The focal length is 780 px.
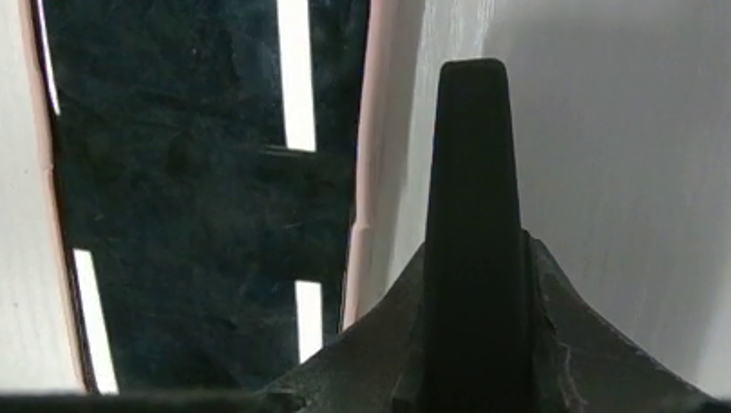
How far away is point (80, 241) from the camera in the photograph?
0.199m

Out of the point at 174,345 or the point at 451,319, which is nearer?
the point at 451,319

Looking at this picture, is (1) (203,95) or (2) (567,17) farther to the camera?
(1) (203,95)

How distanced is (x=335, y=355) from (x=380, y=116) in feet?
0.262

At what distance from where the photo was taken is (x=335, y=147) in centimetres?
16.5

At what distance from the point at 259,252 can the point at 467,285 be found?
0.092m

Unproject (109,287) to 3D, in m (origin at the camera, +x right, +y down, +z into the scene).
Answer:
(-0.062, 0.019, 0.206)

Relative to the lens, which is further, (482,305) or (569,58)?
(569,58)

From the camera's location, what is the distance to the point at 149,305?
0.206 meters

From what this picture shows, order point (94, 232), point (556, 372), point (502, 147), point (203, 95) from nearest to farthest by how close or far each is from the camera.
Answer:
point (556, 372) → point (502, 147) → point (203, 95) → point (94, 232)

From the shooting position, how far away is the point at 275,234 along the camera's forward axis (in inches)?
7.18

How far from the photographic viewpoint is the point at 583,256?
0.566 feet

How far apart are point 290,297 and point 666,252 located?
0.088 m

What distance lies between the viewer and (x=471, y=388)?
0.093m

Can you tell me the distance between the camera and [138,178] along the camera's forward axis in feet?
0.605

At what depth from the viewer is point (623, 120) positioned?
0.153 meters

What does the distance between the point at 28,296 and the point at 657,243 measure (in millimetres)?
169

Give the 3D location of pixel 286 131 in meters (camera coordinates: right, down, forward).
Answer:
(-0.016, -0.016, 0.166)

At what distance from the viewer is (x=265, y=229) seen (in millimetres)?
182

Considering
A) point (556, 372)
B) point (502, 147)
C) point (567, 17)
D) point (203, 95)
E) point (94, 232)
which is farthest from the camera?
point (94, 232)

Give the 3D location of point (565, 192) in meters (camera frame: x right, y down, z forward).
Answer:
(0.044, -0.003, 0.166)

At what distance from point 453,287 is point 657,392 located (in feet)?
0.109

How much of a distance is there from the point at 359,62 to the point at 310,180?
3.0cm
